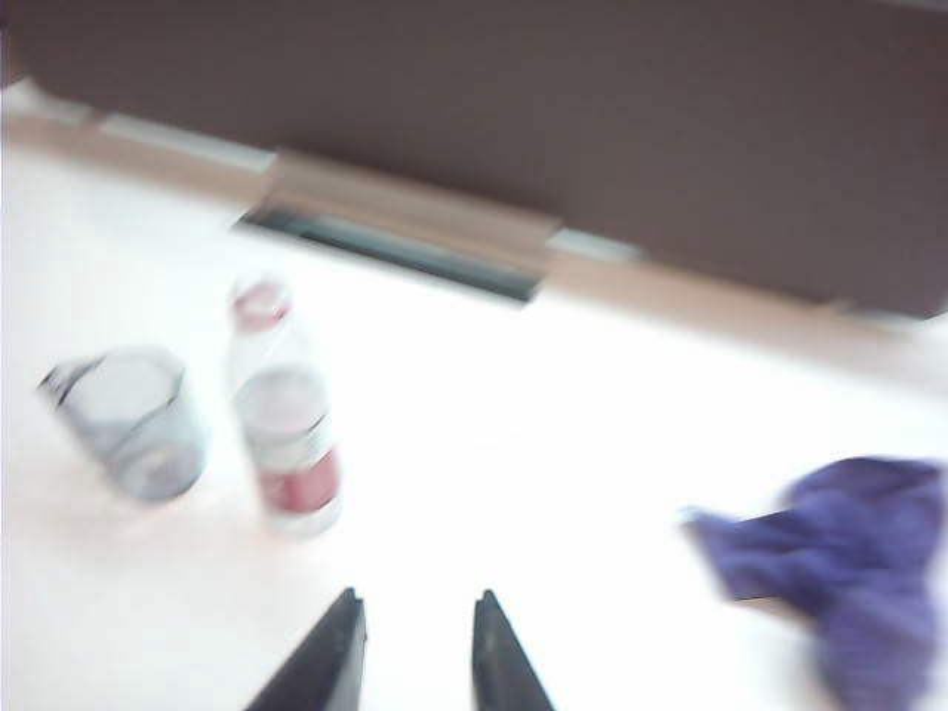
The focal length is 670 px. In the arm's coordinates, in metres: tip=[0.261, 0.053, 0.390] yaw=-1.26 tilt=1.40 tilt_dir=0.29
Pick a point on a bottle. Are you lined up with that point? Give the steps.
Bottle: at (277, 384)
Where the gripper would land if it went straight down: below the picture
Offset right in the picture ≈ -0.101 m
Offset up in the picture ≈ 0.244 m
Picture right, in the arm's axes = (cos(yaw), sin(yaw)) = (cos(-1.26), sin(-1.26)) = (0.306, -0.952)
Picture up, in the arm's axes = (-sin(yaw), cos(yaw)) = (0.952, 0.306)
Move = offset right * picture right + offset up * picture up = -0.101 * (0.306, -0.952) + 0.244 * (0.952, 0.306) = (0.201, 0.171) m
New position = tip + move = (0.261, 0.053) + (0.201, 0.171) = (0.462, 0.224) m
Distance to move = sqrt(0.201^2 + 0.171^2) = 0.264 m
Lined up (within 0.02 m)? 0.264 >= 0.02, so no
